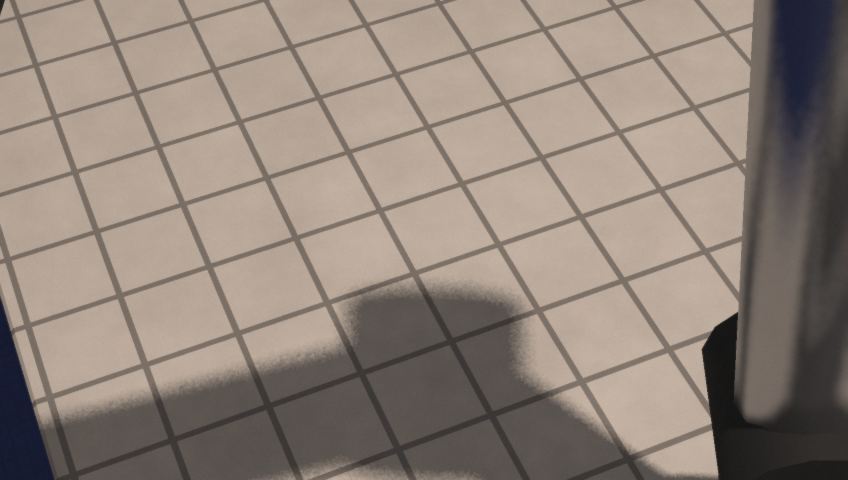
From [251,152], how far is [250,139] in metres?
0.01

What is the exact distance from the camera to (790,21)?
385 mm

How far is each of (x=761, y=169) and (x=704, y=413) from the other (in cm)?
33.7

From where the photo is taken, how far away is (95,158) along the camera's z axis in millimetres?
882

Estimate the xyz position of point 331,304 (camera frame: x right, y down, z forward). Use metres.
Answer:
(-0.051, 0.035, 0.804)

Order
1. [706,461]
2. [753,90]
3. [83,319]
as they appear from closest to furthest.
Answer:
[753,90] → [706,461] → [83,319]

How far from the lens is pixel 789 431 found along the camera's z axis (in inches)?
20.42

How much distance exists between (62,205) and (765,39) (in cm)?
55.1

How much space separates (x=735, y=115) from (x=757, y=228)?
45.0 cm

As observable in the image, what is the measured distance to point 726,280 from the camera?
807 mm

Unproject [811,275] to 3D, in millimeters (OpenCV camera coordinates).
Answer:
(119, 11, 452)

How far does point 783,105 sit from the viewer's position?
40.8 centimetres

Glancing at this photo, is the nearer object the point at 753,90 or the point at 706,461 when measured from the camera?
the point at 753,90

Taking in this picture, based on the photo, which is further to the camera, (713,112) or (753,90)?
(713,112)

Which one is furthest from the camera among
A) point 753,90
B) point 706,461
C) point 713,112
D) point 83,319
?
point 713,112

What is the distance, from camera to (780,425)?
1.700ft

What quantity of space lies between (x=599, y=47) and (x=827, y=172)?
528 mm

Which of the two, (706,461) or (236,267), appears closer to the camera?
(706,461)

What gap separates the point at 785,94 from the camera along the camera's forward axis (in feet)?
1.33

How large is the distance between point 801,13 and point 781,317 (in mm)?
127

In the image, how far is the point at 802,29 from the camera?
1.257 feet

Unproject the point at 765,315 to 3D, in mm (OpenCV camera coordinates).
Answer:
(112, 25, 481)

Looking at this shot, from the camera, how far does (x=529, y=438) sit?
743mm
